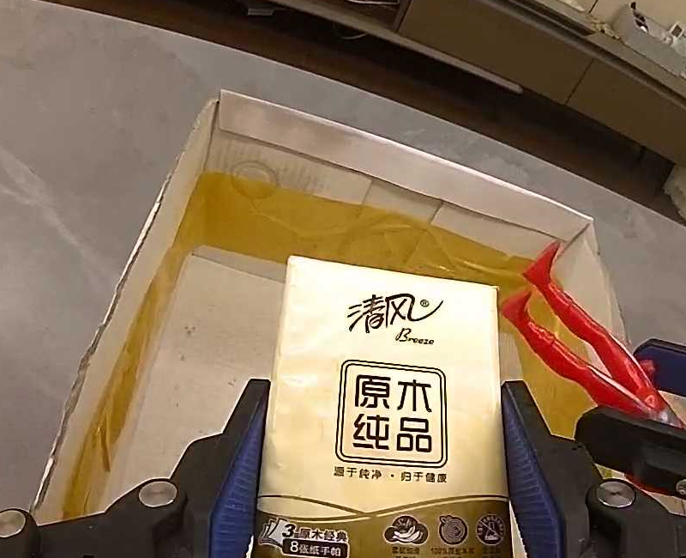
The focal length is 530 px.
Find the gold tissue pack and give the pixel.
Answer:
(381, 429)

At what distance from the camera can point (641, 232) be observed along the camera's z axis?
55.4 centimetres

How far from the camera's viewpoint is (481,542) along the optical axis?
0.09 meters

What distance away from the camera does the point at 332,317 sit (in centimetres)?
11.7

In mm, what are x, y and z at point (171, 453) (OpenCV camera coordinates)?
(-88, 88, 247)

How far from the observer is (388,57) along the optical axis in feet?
5.33

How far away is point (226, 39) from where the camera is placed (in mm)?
1422

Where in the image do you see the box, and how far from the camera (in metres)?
(386, 150), 0.263 metres

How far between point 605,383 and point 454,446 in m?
0.07

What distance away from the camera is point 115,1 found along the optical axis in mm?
1406

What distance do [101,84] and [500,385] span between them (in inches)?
17.16

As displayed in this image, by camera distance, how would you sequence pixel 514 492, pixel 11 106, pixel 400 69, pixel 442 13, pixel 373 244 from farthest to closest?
pixel 400 69 → pixel 442 13 → pixel 11 106 → pixel 373 244 → pixel 514 492

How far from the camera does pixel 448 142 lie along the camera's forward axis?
0.53 m

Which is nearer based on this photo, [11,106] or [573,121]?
[11,106]

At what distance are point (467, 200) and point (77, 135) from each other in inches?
11.72

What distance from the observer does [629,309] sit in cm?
44.6

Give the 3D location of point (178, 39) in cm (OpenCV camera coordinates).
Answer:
(-17.7, -24.7, 49.5)

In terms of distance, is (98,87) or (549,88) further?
(549,88)

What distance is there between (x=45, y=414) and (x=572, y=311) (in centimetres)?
24.9
